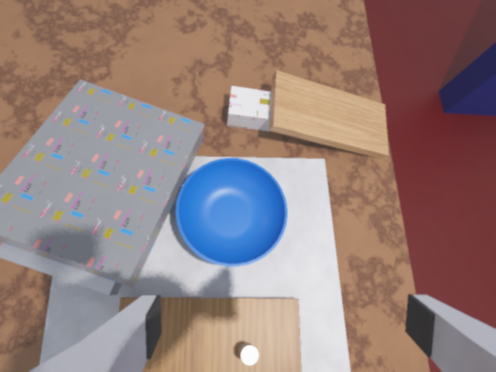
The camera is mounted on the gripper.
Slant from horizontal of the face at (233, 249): 36°
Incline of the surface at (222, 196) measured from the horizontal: 2°
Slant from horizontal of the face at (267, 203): 45°
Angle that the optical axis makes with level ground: 70°
